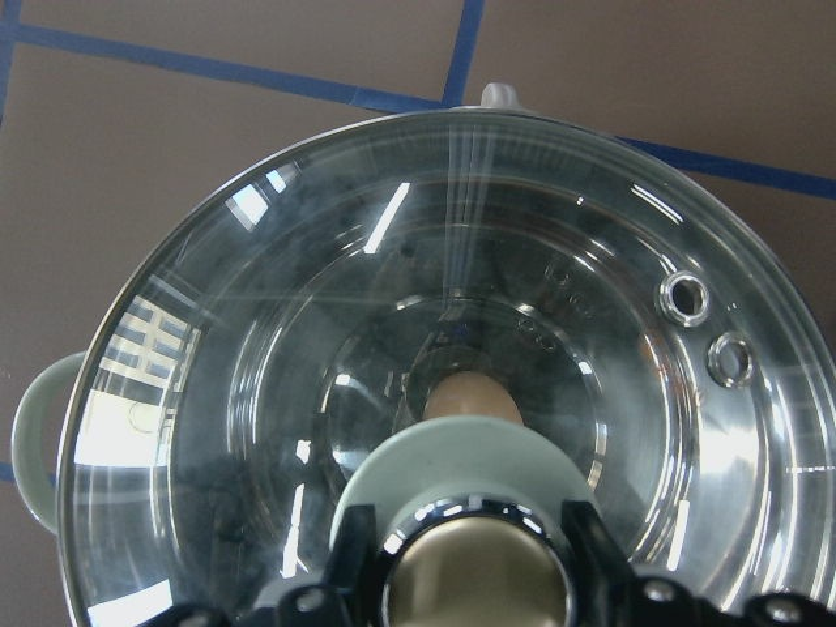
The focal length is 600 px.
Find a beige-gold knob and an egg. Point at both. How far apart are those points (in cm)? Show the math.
Beige-gold knob: pixel (477, 581), depth ≈ 12.8 cm
Egg: pixel (472, 396), depth ≈ 26.0 cm
Difference in the image plane ≈ 2.2 cm
Depth difference = 26.0 - 12.8 = 13.2 cm
Straight-line distance = √(difference in the image plane² + depth difference²) = √(2.2² + 13.2²) = 13.4 cm
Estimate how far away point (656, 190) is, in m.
0.200
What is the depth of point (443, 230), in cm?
24.8
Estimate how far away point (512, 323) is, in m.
0.278
